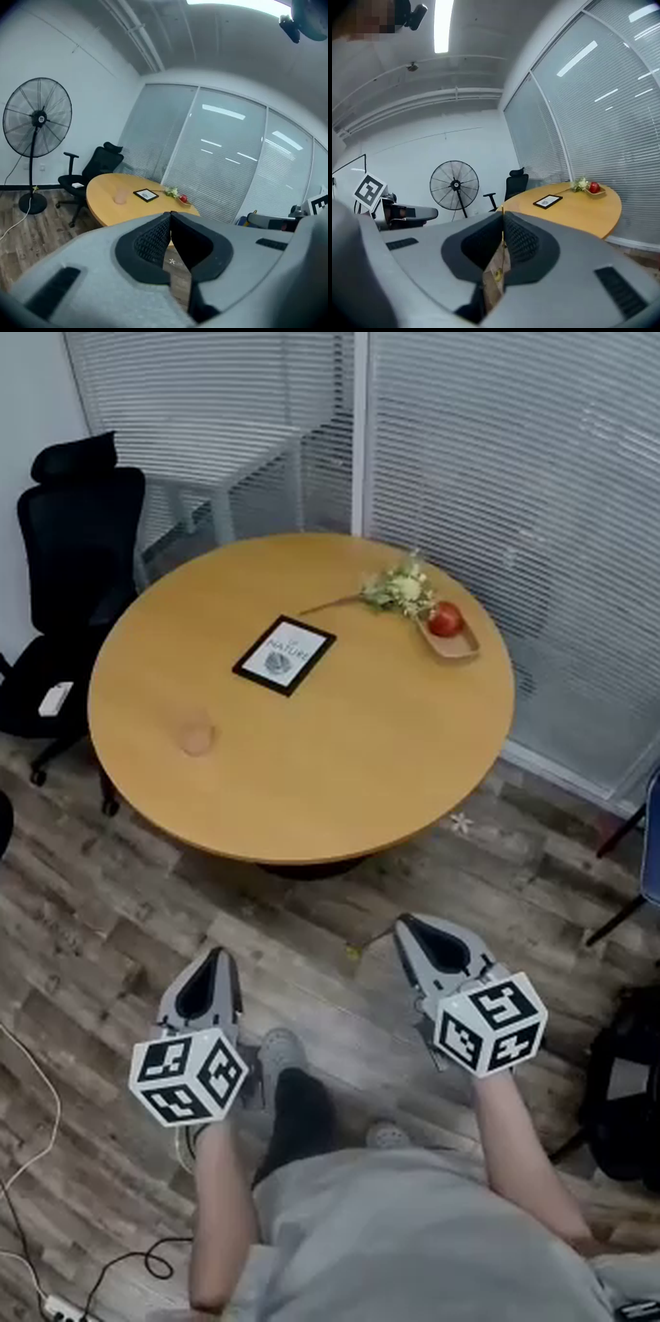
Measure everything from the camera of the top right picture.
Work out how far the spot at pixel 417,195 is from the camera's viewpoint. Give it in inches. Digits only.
61.0
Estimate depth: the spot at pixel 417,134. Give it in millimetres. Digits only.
1710
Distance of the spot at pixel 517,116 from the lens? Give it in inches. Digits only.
65.1
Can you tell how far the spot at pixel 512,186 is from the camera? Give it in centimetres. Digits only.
171.9
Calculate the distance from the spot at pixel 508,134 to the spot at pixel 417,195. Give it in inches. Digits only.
87.4
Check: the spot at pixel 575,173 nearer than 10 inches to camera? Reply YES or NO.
NO.
